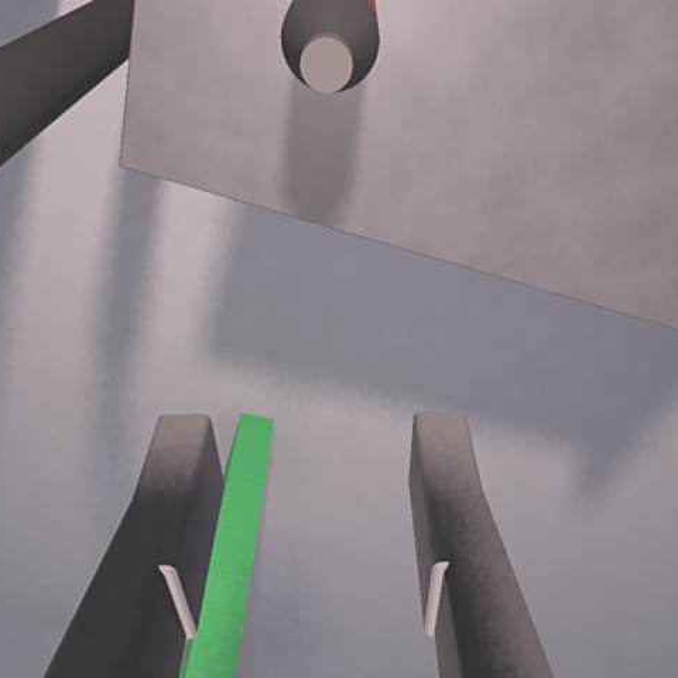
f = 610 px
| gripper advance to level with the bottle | 30 cm. |
